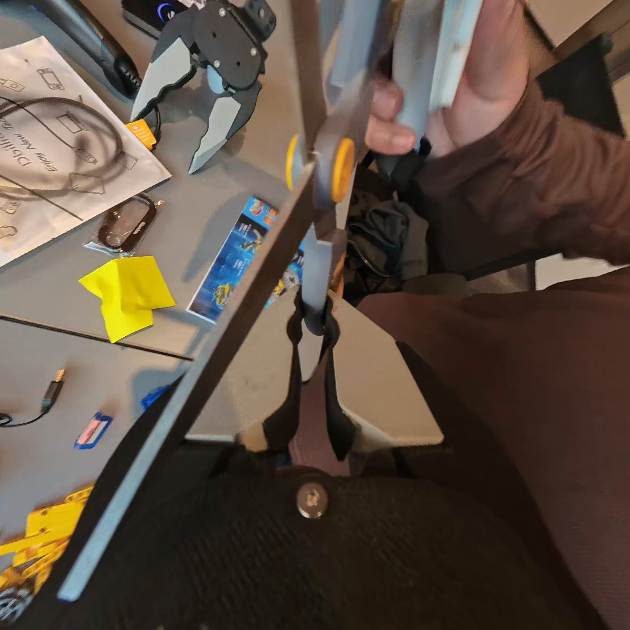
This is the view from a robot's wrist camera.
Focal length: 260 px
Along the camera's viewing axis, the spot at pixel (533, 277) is 239.9 centimetres out.
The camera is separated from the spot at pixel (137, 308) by 27.7 centimetres.
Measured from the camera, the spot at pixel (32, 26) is 28.8 centimetres away.
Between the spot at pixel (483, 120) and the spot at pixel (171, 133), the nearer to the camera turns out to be the spot at pixel (483, 120).
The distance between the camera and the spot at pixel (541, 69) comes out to 356.6 centimetres.
